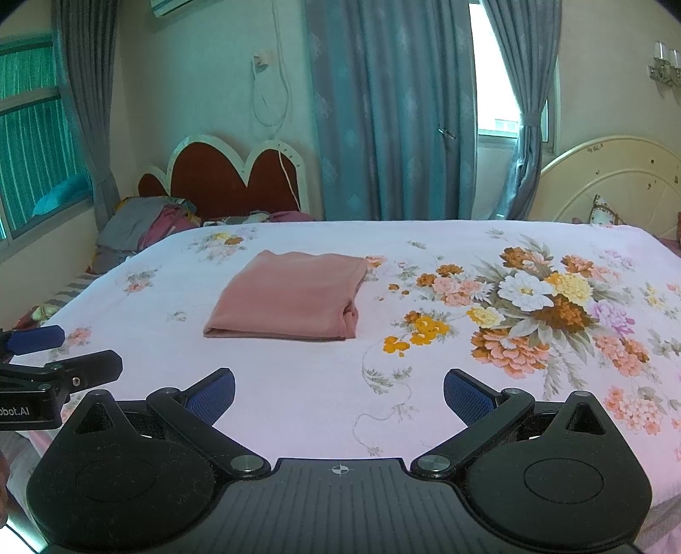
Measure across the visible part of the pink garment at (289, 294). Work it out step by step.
Actual size ≈ 25.1 cm
Edges: (221, 293), (354, 296)
Size in the image = √((354 - 221)² + (296 - 293)²) = 133 px
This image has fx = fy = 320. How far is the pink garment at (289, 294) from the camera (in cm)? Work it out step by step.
Distance = focal length · actual size / size in the image = 320 · 25.1 / 133 = 60.4 cm
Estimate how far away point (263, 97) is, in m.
1.646
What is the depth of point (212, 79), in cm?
163.3
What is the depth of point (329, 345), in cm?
47.2
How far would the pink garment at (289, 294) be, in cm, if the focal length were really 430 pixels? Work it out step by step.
Distance = focal length · actual size / size in the image = 430 · 25.1 / 133 = 81.2 cm
